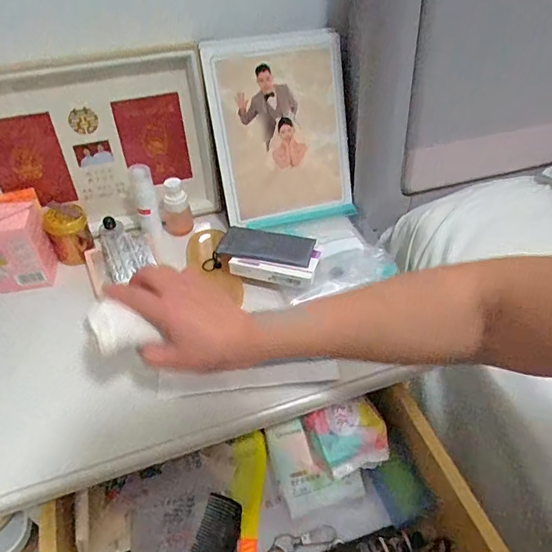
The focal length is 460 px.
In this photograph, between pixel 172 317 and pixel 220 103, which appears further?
pixel 220 103

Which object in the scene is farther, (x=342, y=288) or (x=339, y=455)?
(x=342, y=288)

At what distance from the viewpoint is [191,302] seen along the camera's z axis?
1.336 ft

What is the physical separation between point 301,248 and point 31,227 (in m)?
0.33

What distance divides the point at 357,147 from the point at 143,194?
0.32 m

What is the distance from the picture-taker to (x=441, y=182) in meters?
0.72

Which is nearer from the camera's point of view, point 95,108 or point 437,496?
point 437,496

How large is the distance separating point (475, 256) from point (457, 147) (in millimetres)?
159

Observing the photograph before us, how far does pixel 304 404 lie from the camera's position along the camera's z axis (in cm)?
48.9

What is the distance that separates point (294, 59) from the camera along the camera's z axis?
0.59 meters

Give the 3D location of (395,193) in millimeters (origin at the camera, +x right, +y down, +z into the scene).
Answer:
(184, -128, 716)

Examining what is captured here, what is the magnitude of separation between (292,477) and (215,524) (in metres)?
0.10

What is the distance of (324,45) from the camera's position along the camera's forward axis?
1.979 ft

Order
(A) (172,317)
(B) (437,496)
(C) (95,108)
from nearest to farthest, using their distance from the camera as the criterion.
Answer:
(A) (172,317) → (B) (437,496) → (C) (95,108)

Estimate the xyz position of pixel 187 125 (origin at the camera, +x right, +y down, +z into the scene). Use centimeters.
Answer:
(-12.1, -20.6, 63.4)

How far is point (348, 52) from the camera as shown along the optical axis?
0.62m

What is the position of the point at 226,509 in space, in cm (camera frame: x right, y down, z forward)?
(-5.7, 26.5, 52.8)

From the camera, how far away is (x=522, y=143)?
71.2cm

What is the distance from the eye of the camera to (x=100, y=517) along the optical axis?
0.51 m

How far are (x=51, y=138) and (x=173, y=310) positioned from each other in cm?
33.2

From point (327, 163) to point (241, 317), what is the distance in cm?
35.5

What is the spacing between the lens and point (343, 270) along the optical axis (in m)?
0.59

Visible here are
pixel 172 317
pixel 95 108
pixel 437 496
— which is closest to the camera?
pixel 172 317
